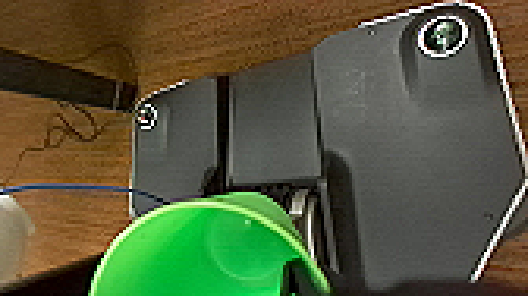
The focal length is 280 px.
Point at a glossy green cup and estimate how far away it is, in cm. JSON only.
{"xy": [209, 256], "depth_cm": 17.2}
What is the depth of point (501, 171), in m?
0.324
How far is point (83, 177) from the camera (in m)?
0.912
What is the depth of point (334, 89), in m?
0.430
